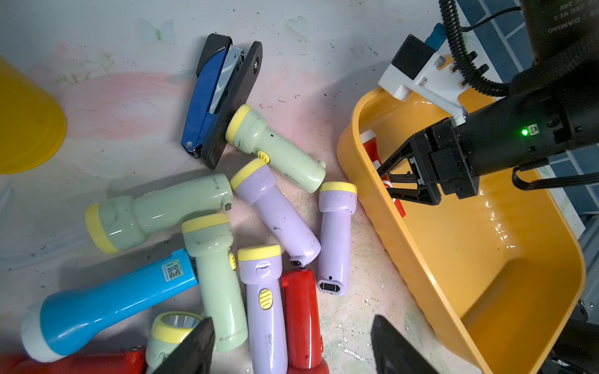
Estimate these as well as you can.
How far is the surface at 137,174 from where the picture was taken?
About 22.7 cm.
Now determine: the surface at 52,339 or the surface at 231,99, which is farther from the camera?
The surface at 231,99.
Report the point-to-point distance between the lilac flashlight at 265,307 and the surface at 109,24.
About 34.9 cm.
